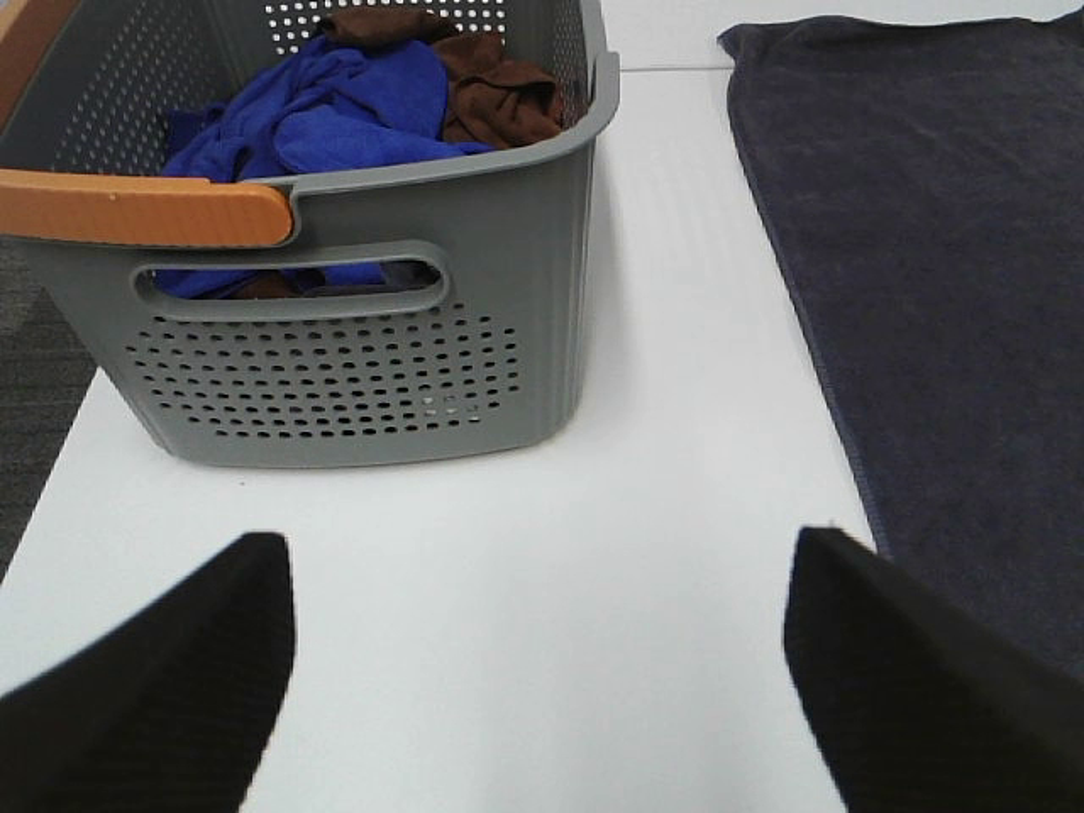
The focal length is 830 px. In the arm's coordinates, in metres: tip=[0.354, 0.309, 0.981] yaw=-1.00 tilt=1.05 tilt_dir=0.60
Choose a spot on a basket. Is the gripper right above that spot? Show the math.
Basket: at (365, 363)
Going straight down, the gripper lands: below the image
Offset right in the image ≈ -0.080 m
Offset up in the image ≈ 0.182 m
Image right, in the arm's axes = (cos(yaw), sin(yaw)) = (cos(-1.00), sin(-1.00)) = (0.540, -0.841)
Image up, in the arm's axes = (-sin(yaw), cos(yaw)) = (0.841, 0.540)
Move = offset right × image right + offset up × image up = -0.080 × (0.540, -0.841) + 0.182 × (0.841, 0.540) = (0.110, 0.166) m
Goal = tip + move = (0.354, 0.309) + (0.110, 0.166) = (0.464, 0.475) m
Length of the move = √(0.110² + 0.166²) = 0.199 m
Lined up (within 0.02 m)? 0.199 ≥ 0.02, so no
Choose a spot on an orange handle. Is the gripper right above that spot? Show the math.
Orange handle: at (144, 207)
Going straight down, the gripper lands: below the image
Offset right in the image ≈ -0.137 m
Offset up in the image ≈ 0.174 m
Image right, in the arm's axes = (cos(yaw), sin(yaw)) = (cos(-1.00), sin(-1.00)) = (0.540, -0.841)
Image up, in the arm's axes = (-sin(yaw), cos(yaw)) = (0.841, 0.540)
Move = offset right × image right + offset up × image up = -0.137 × (0.540, -0.841) + 0.174 × (0.841, 0.540) = (0.072, 0.209) m
Goal = tip + move = (0.354, 0.309) + (0.072, 0.209) = (0.426, 0.518) m
Length of the move = √(0.072² + 0.209²) = 0.221 m
Lined up (within 0.02 m)? 0.221 ≥ 0.02, so no
